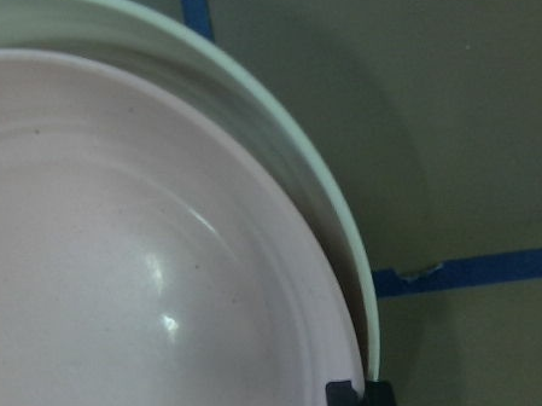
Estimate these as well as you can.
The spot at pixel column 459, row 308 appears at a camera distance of 188 mm.
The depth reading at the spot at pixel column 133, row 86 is 171 mm.
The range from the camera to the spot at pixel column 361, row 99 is 191 mm.
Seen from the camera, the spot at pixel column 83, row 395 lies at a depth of 202 mm.
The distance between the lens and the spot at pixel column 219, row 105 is 185 mm.
